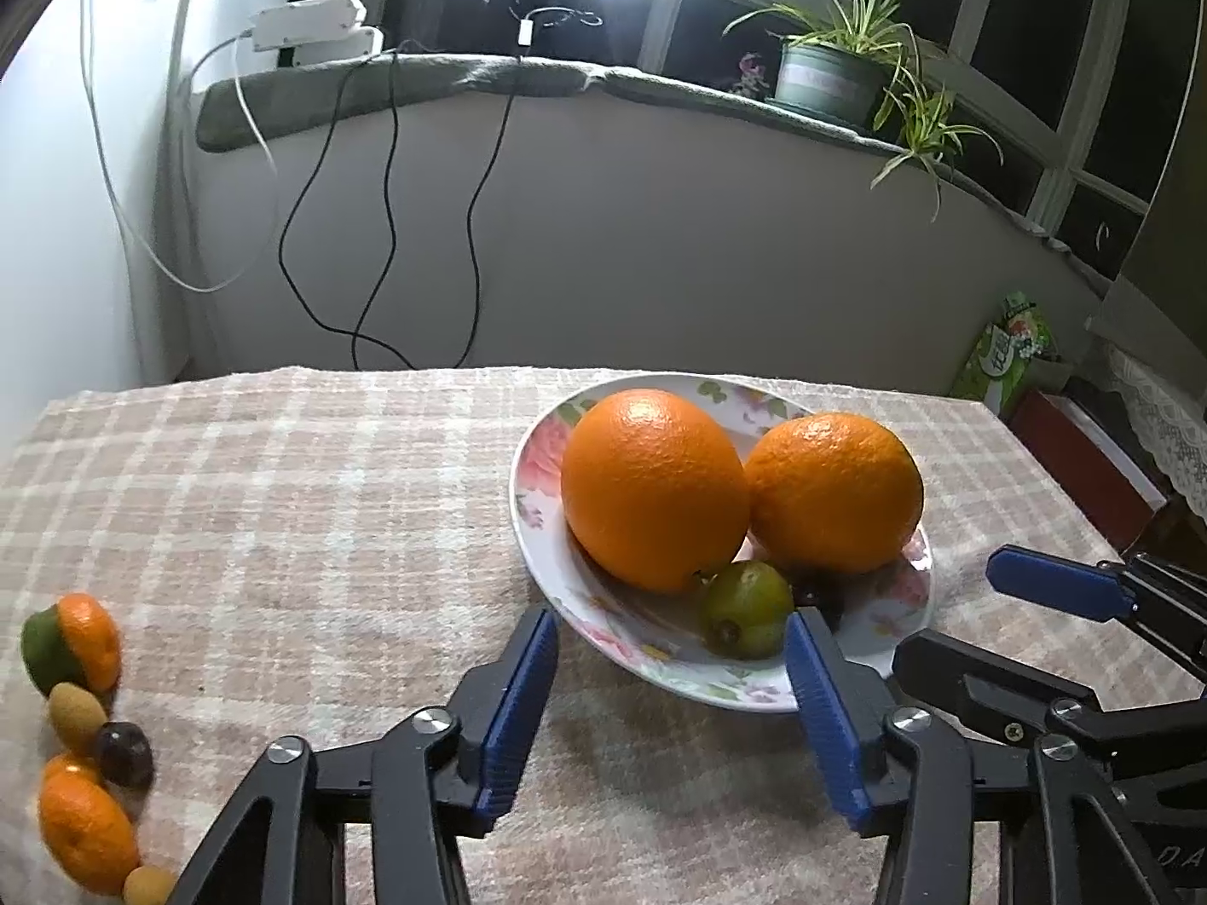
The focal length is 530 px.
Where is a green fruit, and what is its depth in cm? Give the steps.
Location: (746, 603)
Edges: (747, 562), (747, 658)
Span in the image = 658 - 562 = 96 px
Real span ≈ 3.3 cm
Depth = focal length * real span / span in the image = 530 * 3.3 / 96 = 18.2 cm
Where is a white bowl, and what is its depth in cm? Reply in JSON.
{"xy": [650, 634], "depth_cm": 16.7}
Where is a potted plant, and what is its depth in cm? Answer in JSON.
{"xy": [850, 54], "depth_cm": 45.4}
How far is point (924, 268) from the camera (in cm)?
66.3
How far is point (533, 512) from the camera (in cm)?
18.0
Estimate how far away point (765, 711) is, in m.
0.141
